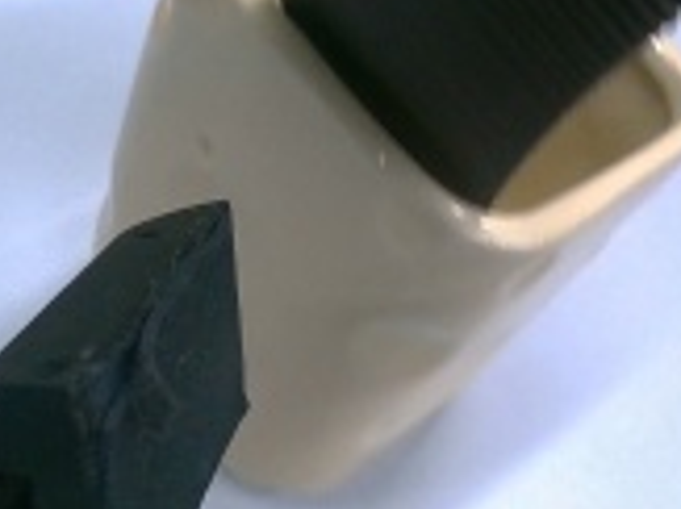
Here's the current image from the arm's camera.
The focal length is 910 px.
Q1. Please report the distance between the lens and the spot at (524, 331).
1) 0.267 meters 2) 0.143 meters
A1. 1) 0.267 meters

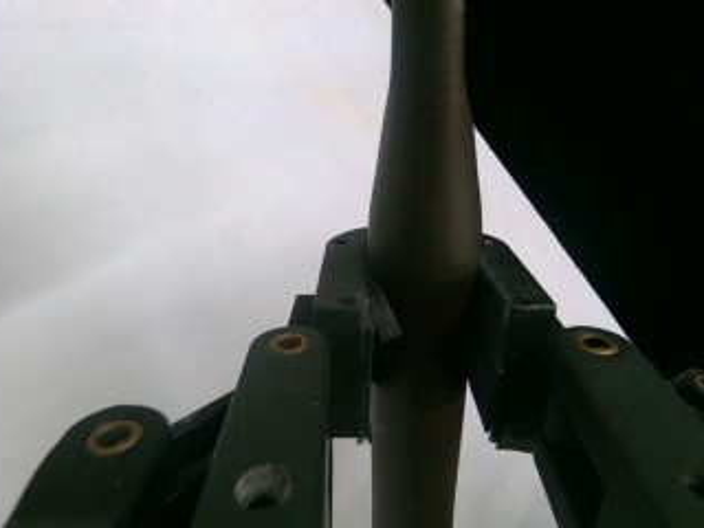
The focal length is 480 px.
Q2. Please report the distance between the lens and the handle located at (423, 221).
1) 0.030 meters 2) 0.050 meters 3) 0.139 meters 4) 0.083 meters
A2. 4) 0.083 meters

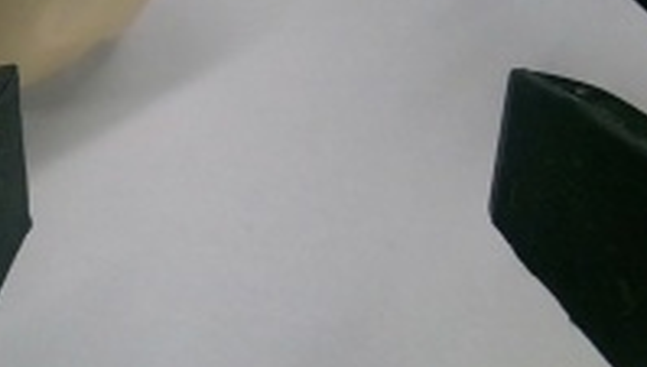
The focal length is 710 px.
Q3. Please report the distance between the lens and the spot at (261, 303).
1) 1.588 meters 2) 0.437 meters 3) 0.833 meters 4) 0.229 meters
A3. 4) 0.229 meters

